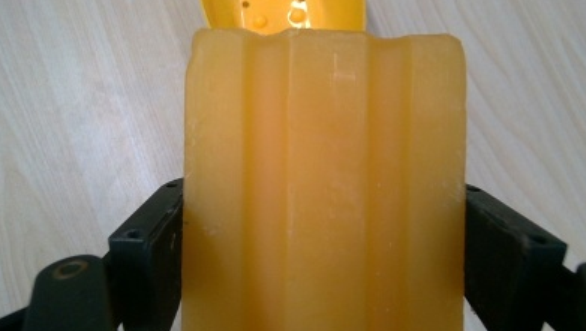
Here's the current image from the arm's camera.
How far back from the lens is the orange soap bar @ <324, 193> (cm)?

Approximately 7.3 centimetres.

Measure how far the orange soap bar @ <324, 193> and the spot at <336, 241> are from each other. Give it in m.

The distance is about 0.011 metres.

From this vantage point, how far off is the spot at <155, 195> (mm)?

It's about 81 millimetres away.

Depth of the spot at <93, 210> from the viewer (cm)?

Approximately 18.6 centimetres.

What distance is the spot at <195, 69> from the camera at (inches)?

3.0 inches.

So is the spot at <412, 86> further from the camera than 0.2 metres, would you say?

nope

